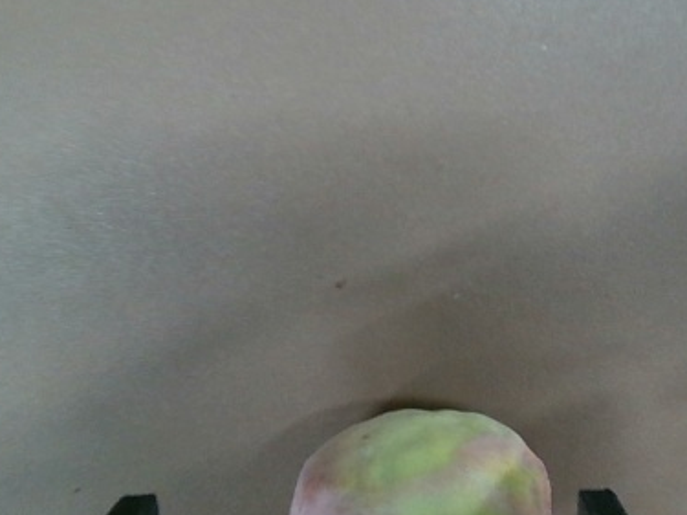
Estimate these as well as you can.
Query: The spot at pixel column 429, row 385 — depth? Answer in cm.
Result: 20.2
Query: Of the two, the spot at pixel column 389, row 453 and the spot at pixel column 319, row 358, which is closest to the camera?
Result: spot at pixel column 389, row 453
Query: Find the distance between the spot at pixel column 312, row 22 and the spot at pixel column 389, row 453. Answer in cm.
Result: 11.0
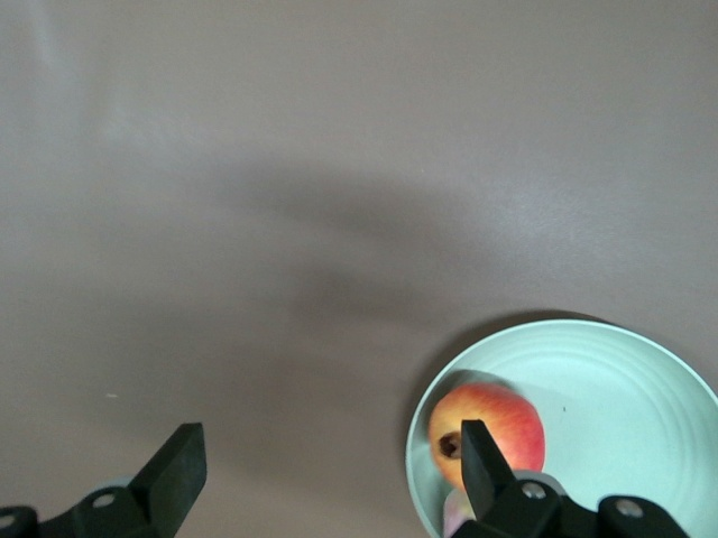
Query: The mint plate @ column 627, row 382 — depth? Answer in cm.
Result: 31.5
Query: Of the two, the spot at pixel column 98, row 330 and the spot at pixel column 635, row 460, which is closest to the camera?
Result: spot at pixel column 635, row 460
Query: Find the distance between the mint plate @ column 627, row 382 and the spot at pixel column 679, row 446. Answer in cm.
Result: 5.7
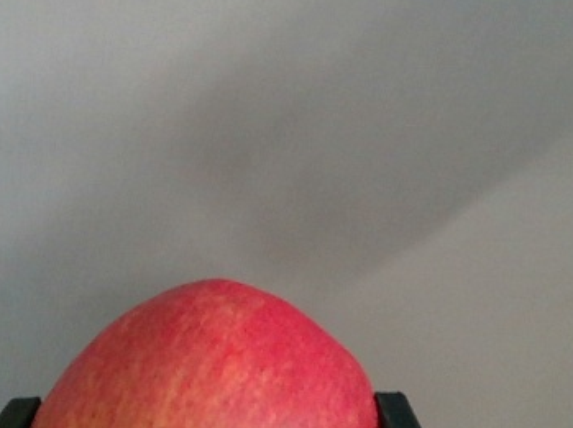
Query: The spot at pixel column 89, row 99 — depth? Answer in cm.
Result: 21.5
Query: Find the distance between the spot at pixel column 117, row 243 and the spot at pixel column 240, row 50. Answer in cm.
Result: 8.5
